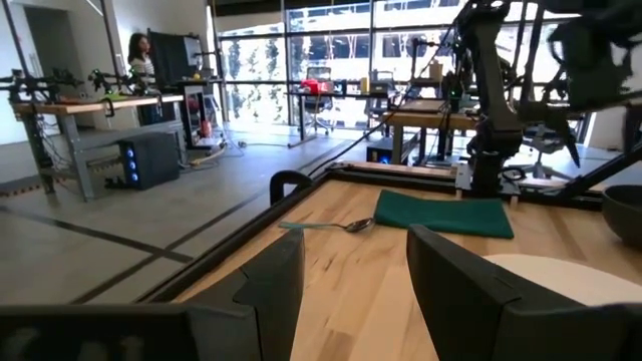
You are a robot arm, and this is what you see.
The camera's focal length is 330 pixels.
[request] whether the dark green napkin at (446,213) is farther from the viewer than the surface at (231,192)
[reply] no
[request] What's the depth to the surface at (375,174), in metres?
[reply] 0.808m
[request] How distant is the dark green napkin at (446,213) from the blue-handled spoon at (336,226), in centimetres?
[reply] 20.6cm
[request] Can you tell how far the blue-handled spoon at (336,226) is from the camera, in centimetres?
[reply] 57.9cm
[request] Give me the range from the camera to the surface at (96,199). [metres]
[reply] 3.088m
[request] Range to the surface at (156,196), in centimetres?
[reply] 316.0cm
